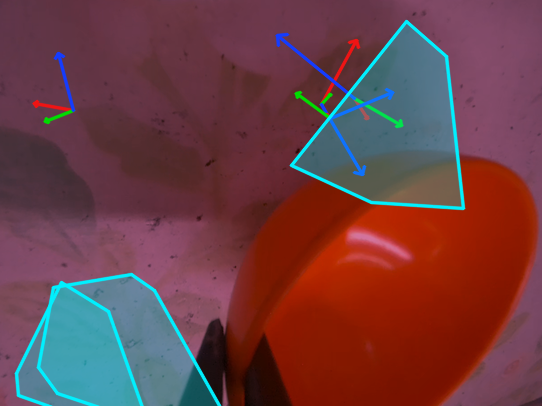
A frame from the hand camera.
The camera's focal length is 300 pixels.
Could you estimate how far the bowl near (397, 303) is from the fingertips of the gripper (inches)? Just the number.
3.3
